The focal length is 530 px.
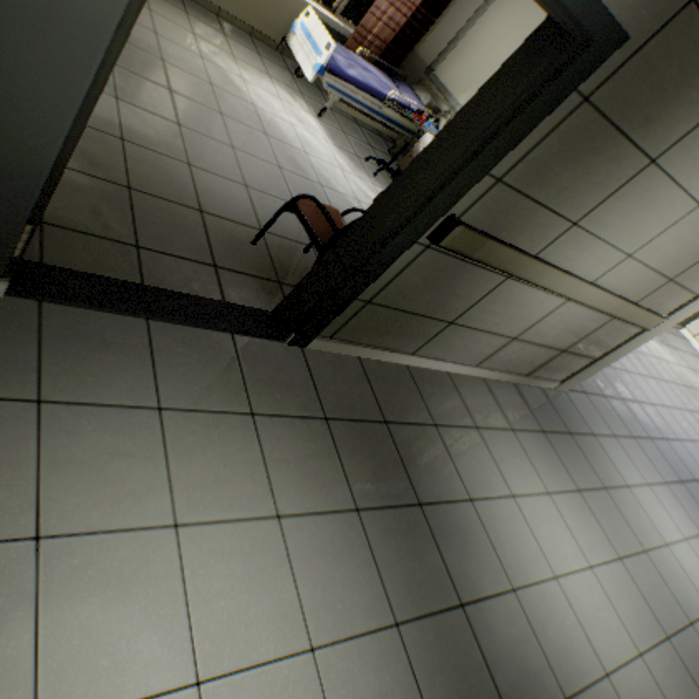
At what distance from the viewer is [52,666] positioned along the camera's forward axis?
1.59 meters

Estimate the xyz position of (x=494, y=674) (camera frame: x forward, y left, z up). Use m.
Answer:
(2.80, -0.65, -1.49)

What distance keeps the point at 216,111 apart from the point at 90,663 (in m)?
4.08

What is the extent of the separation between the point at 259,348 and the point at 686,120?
2477mm

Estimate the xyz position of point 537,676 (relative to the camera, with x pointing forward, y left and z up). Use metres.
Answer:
(3.00, -0.91, -1.59)

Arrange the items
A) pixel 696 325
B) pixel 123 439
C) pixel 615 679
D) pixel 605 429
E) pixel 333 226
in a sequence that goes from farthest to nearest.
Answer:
pixel 696 325
pixel 605 429
pixel 615 679
pixel 333 226
pixel 123 439

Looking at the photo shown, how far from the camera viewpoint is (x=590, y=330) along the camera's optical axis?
182 inches

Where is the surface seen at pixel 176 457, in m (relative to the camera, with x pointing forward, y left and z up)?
(2.24, 0.74, -0.44)

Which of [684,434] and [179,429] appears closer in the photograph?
[179,429]

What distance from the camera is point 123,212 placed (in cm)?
284

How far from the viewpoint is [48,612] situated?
5.42 feet

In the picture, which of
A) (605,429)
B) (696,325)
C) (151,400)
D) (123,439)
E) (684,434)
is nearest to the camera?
(123,439)

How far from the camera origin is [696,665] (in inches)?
163

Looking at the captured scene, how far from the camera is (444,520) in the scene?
321 cm

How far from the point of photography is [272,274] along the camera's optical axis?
11.4ft

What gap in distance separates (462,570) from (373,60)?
6176mm

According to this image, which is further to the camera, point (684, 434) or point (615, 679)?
point (684, 434)

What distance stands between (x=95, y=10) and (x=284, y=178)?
3288 millimetres

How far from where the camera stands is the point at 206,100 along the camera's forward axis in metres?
4.36

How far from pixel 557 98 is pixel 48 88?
197cm

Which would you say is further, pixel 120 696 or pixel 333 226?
pixel 333 226

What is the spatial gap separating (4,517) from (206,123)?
135 inches

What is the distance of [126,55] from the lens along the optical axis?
3.90 m
